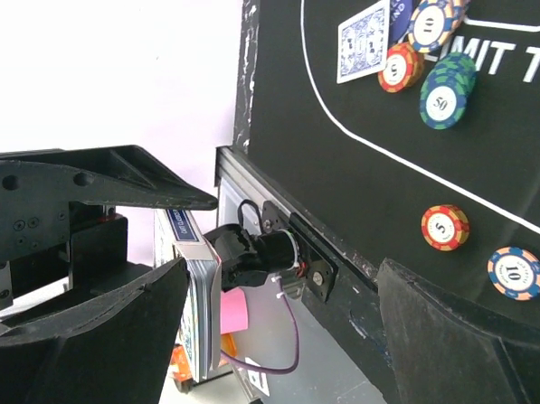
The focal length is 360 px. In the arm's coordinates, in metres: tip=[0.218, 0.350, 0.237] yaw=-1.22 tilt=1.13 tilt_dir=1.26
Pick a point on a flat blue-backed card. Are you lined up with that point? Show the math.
Flat blue-backed card: at (363, 41)
Spot straight below the gripper: (538, 206)
Gap right in the picture ≈ -0.179 m
Gap up in the picture ≈ 0.138 m
Picture right, in the arm's axes = (cos(yaw), sin(yaw)) = (cos(-1.22), sin(-1.22)) = (0.344, -0.939)
Picture up, in the arm's axes = (-sin(yaw), cos(yaw)) = (0.939, 0.344)
Move = gap right · picture right + gap up · picture up = -0.179 · (0.344, -0.939) + 0.138 · (0.939, 0.344) = (0.068, 0.216) m
New position = tip + move = (0.218, 0.350) + (0.068, 0.216) = (0.286, 0.566) m
Distance to move = √(0.068² + 0.216²) = 0.226 m
Lined up (within 0.02 m)? 0.226 ≥ 0.02, so no
